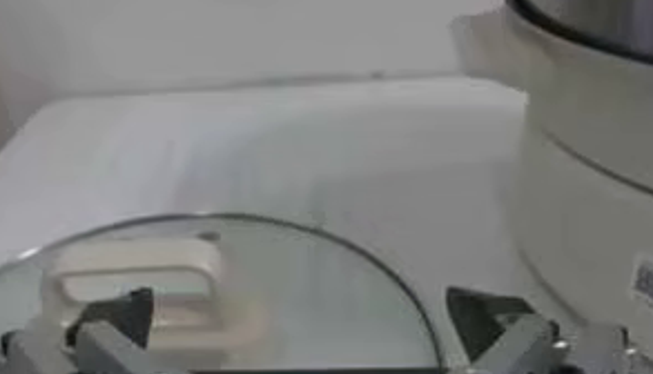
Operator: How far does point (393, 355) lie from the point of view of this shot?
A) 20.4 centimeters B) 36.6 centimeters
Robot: B) 36.6 centimeters
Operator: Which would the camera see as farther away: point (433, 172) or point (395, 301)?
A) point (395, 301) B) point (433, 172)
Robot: B) point (433, 172)
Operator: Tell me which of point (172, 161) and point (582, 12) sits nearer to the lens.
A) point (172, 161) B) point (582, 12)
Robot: B) point (582, 12)
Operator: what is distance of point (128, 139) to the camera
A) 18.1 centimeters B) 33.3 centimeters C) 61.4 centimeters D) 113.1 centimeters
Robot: C) 61.4 centimeters
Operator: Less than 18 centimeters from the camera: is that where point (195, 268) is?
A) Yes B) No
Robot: B) No
